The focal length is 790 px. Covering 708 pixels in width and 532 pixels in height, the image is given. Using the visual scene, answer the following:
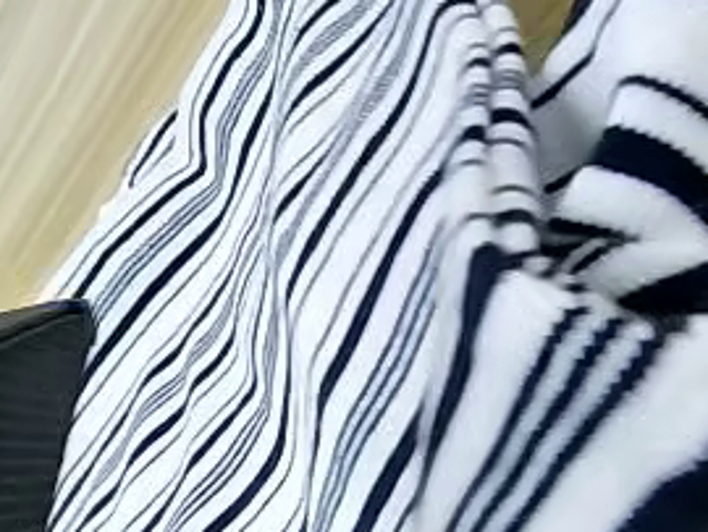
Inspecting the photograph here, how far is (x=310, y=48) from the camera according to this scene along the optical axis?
171 mm

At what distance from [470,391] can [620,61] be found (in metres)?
0.035

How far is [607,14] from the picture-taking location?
3.05 inches

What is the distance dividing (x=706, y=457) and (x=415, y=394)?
0.197ft

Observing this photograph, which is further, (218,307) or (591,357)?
(218,307)

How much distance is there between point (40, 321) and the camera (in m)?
0.090

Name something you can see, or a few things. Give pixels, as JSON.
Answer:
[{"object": "shirt", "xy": [601, 279]}]

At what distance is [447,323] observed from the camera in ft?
0.204

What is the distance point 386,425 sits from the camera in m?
0.117

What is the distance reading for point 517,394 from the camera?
58mm

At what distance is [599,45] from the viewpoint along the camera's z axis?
0.259 feet

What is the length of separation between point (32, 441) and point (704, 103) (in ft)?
0.247

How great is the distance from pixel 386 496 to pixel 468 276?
64 mm

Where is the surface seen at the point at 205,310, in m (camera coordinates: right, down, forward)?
(-0.037, 0.011, 0.203)

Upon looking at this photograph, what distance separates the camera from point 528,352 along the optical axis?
5.8cm

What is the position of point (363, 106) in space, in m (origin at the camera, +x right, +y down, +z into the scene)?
(0.002, -0.029, 0.145)

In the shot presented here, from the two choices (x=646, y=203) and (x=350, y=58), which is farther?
(x=350, y=58)

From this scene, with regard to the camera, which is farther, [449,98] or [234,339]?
[234,339]
